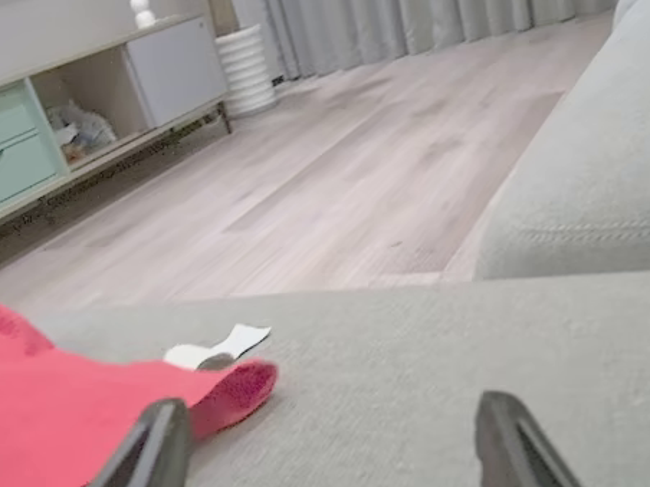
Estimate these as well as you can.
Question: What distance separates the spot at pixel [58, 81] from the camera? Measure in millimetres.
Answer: It's about 2776 mm away.

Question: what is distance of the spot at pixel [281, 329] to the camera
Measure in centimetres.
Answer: Roughly 39.4 cm.

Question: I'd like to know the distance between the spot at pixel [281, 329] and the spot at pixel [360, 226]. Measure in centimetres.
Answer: roughly 127.5 cm

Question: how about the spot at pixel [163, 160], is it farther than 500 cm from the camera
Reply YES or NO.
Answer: NO

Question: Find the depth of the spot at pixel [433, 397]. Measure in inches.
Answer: Its depth is about 11.0 in.

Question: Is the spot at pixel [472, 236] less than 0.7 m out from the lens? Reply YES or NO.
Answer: NO

